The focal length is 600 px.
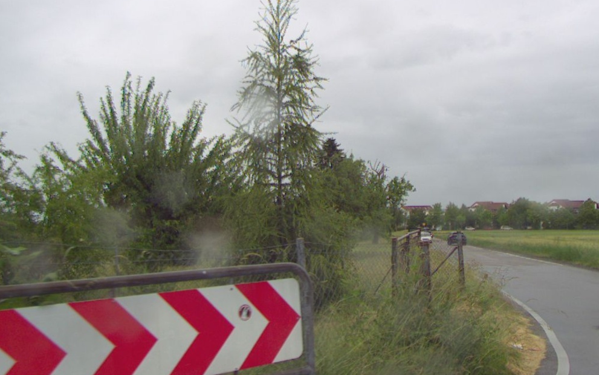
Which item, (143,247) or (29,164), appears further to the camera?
(143,247)

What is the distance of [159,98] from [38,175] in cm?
671

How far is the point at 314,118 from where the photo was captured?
11.2 m

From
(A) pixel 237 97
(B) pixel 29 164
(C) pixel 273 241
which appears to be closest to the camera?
(C) pixel 273 241

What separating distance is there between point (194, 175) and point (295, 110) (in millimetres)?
8157

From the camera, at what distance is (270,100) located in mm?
11079

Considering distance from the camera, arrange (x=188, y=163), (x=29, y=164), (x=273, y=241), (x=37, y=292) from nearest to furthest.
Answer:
(x=37, y=292), (x=273, y=241), (x=29, y=164), (x=188, y=163)

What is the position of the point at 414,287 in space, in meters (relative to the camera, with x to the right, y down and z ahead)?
(1.13, 0.96, 5.92)

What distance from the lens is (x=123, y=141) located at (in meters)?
20.2

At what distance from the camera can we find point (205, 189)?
63.7 feet

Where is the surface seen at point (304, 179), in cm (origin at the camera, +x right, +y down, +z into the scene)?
(9, -14, 1106)

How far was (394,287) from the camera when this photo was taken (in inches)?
223

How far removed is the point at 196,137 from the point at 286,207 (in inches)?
385

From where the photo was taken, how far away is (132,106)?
18.4 metres

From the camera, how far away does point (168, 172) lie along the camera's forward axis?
1803cm

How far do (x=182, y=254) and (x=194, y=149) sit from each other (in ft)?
47.8

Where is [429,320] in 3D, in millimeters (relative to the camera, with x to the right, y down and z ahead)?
(1232, 1213, 5664)

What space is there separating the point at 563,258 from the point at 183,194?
18.2 m

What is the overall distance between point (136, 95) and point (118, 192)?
3904 millimetres

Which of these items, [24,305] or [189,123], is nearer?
[24,305]

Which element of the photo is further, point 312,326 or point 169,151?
point 169,151

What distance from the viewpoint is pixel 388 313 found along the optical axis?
205 inches

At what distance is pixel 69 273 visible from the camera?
3048 mm
